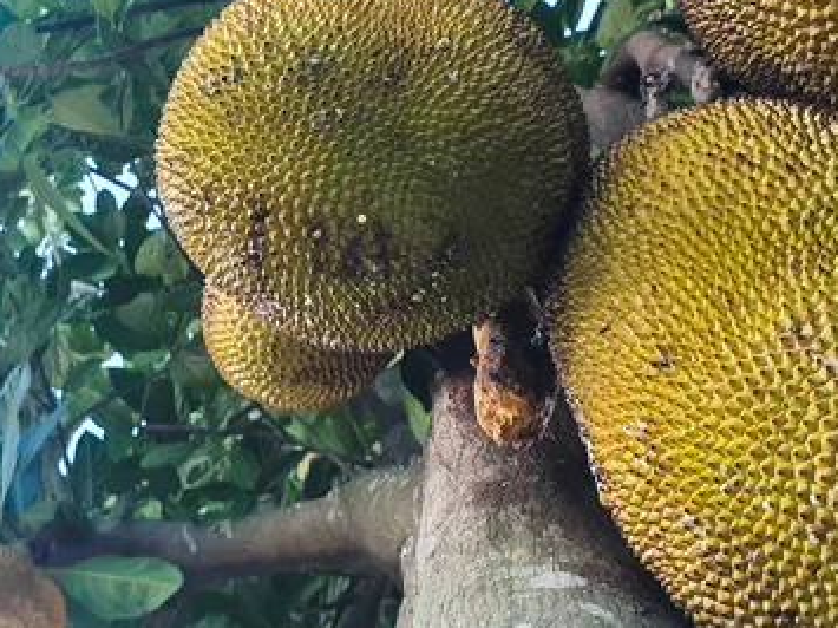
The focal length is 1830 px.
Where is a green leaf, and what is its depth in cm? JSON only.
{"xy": [121, 586], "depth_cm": 149.8}
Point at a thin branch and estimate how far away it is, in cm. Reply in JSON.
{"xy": [265, 537], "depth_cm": 154.8}
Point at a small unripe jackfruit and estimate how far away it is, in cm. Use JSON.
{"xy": [369, 157], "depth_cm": 113.8}
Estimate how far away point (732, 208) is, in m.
1.104
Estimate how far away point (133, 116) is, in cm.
157.7
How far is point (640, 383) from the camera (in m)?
1.082
